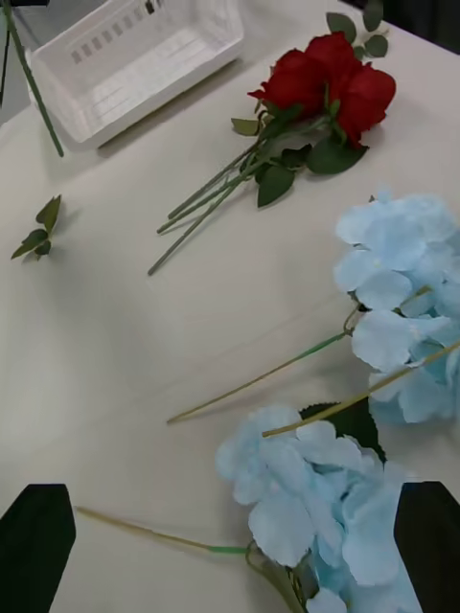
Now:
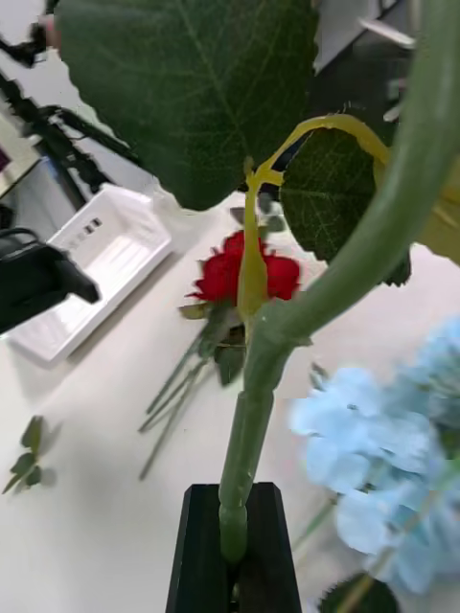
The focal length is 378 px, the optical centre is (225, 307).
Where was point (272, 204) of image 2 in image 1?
[381, 19]
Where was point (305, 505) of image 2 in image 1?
[311, 332]
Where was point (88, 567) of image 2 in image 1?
[81, 336]
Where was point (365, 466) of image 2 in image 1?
[406, 291]
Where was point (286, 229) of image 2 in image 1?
[386, 54]
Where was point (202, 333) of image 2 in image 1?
[250, 150]
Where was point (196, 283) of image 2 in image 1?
[264, 82]
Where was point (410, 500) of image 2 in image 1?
[442, 336]
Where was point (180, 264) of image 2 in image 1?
[246, 74]
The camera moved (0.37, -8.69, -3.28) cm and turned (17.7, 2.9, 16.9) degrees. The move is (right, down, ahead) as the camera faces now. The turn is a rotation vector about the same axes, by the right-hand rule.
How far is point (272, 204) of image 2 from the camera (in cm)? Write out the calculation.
Same point in image 1: (381, 19)
Lens distortion: too large to triangulate
Depth ≈ 67.5 cm
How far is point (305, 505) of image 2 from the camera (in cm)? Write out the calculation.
Same point in image 1: (311, 332)
Lens distortion: small
With the camera's turn undone = (311, 332) rotated by (-17.7, -2.9, -16.9) degrees = (317, 427)
Shift in y = 427 - 505 = -78 px
Pixels from centre = 427 - 307 = 120 px
Depth = (focal length · move down - pixels from centre · move ahead) / shift = (378 · (-8.69) - 120 · (-3.28)) / (-78) = (-3284.82 - (-393.6)) / (-78) = -2891.22 / (-78) = 37.1 cm
